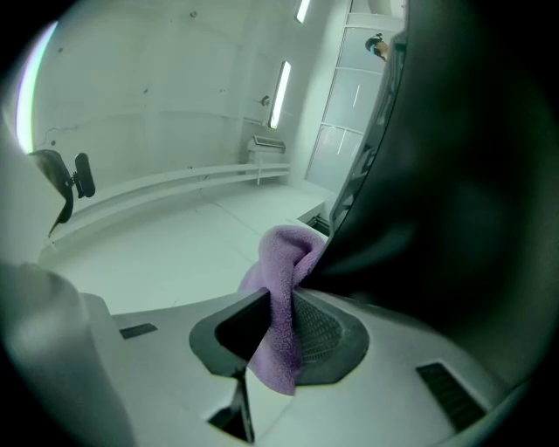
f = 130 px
How far into the scene is pixel (175, 199), counting from the camera?
1.71 m.
Quick check: how far is pixel (248, 236) from pixel (235, 155)?
2.02 m.
Depth estimate for pixel (235, 155), please.
2.53 m.
I wonder if pixel (220, 216) is further away from the camera than pixel (227, 183).
No.
